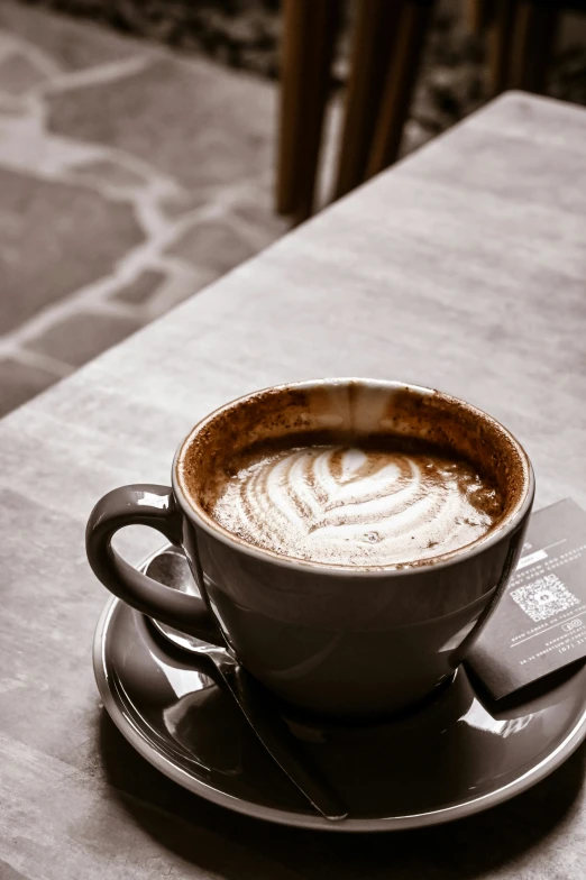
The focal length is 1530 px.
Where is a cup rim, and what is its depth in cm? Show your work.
Location: (333, 568)
Edges: (172, 484), (532, 501)
Size in pixels = sqrt((532 - 172)**2 + (501 - 484)**2) = 360 px
True size ~ 9.4 cm
Distance = focal length * true size / size in pixels = 1530 * 9.4 / 360 = 40.0 cm
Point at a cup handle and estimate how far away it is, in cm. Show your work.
Location: (133, 579)
Edges: (108, 493), (211, 643)
Size in pixels = sqrt((211 - 108)**2 + (643 - 493)**2) = 182 px
True size ~ 5.1 cm
Distance = focal length * true size / size in pixels = 1530 * 5.1 / 182 = 42.9 cm
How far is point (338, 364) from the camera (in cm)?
61.0
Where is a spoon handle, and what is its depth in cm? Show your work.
Location: (282, 744)
Edges: (223, 670), (339, 821)
Size in pixels = sqrt((339 - 223)**2 + (821 - 670)**2) = 190 px
True size ~ 5.2 cm
Distance = focal length * true size / size in pixels = 1530 * 5.2 / 190 = 41.9 cm
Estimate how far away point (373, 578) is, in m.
0.39
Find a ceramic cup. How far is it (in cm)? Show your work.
Location: (322, 602)
Edges: (87, 548), (514, 558)
Size in pixels = sqrt((514 - 87)**2 + (558 - 548)**2) = 427 px
True size ~ 11.6 cm
Distance = focal length * true size / size in pixels = 1530 * 11.6 / 427 = 41.6 cm
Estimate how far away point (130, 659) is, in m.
0.45
